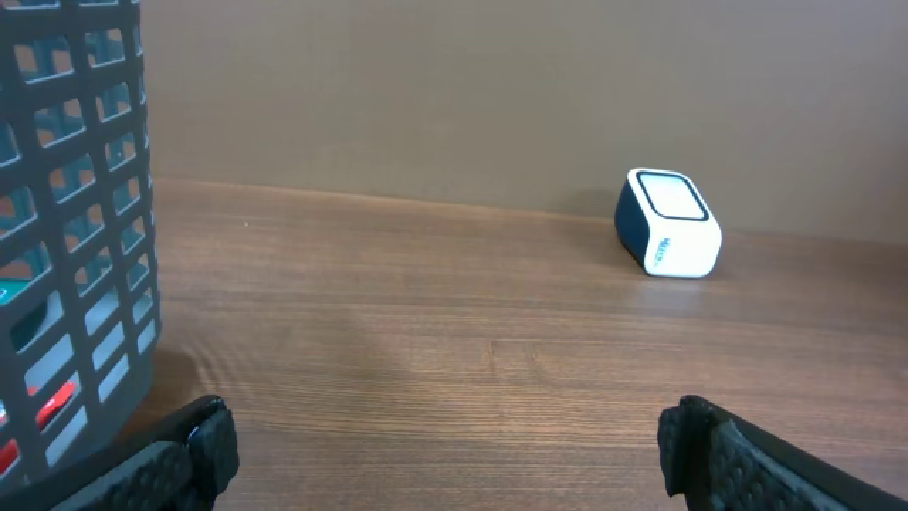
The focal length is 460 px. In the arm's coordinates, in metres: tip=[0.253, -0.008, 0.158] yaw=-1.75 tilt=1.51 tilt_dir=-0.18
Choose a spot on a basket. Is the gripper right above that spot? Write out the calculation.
Basket: pixel (71, 213)
Going straight down, the gripper lands: below the image
Gap right in the image: about -0.159 m
Gap up in the image: about 0.107 m
Image right, in the arm's axes = (cos(yaw), sin(yaw)) = (cos(-1.75), sin(-1.75)) = (-0.178, -0.984)
Image up, in the arm's axes = (-sin(yaw), cos(yaw)) = (0.984, -0.178)
Move = gap right * image right + gap up * image up = -0.159 * (-0.178, -0.984) + 0.107 * (0.984, -0.178) = (0.134, 0.137) m
Target = tip + move = (0.253, -0.008) + (0.134, 0.137) = (0.387, 0.129) m
Length of the move = sqrt(0.134^2 + 0.137^2) = 0.192 m
Lined up (within 0.02 m)? 0.192 >= 0.02, so no
